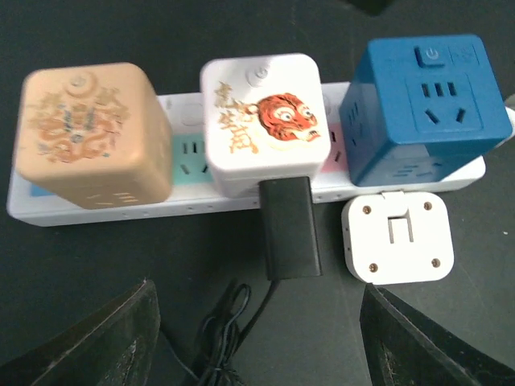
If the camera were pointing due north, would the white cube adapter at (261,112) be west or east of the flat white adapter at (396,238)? West.
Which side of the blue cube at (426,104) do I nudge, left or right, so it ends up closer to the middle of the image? Right.
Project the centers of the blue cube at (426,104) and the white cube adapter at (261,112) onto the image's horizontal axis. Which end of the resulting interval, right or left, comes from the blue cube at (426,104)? Right.
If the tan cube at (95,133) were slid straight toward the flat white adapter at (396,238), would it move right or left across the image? Right.
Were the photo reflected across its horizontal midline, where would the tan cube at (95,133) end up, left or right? Left.
